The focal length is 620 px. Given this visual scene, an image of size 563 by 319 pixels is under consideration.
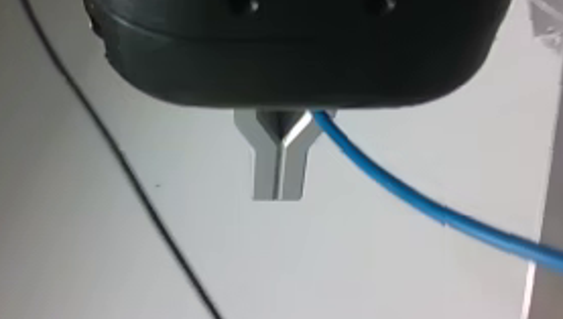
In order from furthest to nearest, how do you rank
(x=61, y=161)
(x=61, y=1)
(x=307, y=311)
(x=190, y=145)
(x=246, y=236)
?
(x=61, y=1) > (x=61, y=161) > (x=190, y=145) > (x=246, y=236) > (x=307, y=311)

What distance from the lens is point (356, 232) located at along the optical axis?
102.0 centimetres

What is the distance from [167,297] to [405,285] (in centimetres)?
46.5

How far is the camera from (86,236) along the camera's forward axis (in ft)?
4.428

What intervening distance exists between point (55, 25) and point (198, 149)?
32.19 inches

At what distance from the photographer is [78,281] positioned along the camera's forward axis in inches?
50.74

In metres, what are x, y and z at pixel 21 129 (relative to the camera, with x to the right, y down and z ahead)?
(-0.727, -0.085, 1.680)

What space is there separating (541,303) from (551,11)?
22.4 centimetres

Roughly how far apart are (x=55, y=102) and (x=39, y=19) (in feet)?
1.191

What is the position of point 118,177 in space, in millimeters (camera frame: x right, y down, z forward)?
(-376, 43, 1404)

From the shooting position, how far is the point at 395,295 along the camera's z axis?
0.937 meters

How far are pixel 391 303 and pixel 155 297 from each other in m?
0.475

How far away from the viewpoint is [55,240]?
4.558ft

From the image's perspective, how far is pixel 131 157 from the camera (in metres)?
1.354

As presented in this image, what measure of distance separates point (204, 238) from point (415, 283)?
0.405 metres

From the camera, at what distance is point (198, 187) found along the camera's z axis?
1221 millimetres

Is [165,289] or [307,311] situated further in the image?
[165,289]

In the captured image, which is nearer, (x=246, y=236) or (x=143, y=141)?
(x=246, y=236)

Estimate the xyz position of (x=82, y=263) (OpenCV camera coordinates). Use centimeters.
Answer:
(-43.2, 22.5, 131.4)

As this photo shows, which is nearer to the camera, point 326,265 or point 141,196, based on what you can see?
point 326,265

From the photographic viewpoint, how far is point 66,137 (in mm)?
1570

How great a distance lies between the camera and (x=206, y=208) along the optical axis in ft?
3.882

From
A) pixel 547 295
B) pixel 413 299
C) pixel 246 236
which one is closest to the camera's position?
pixel 547 295
